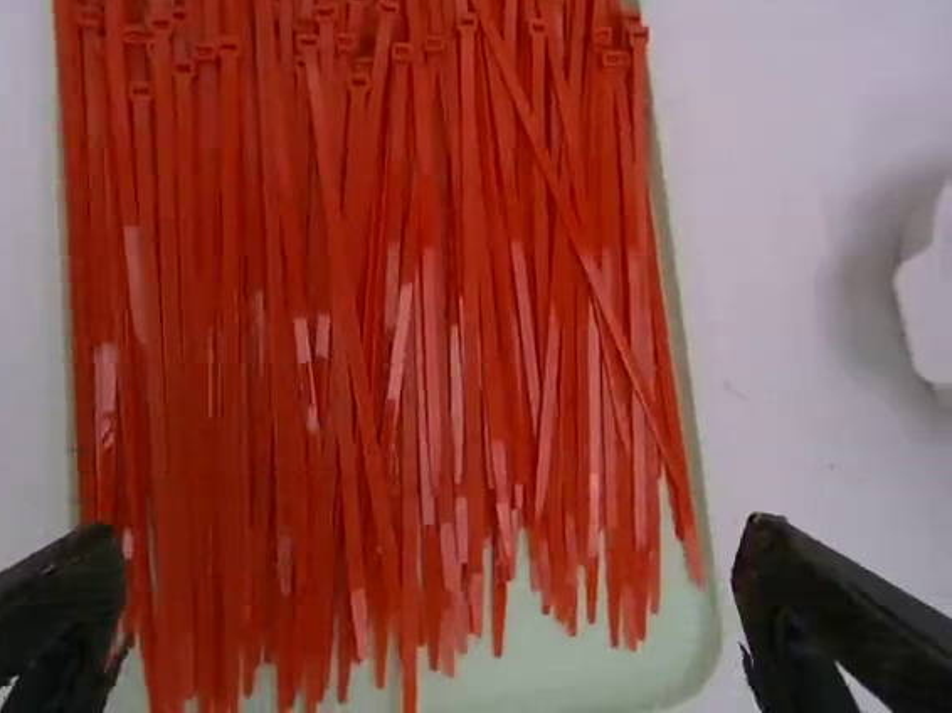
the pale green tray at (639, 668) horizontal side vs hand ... right
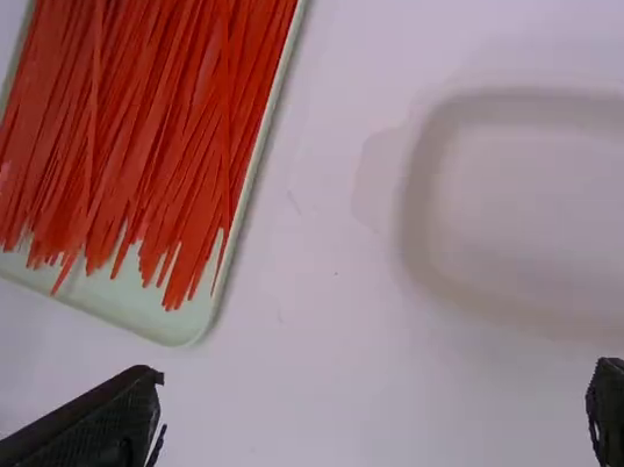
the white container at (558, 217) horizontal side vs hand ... right
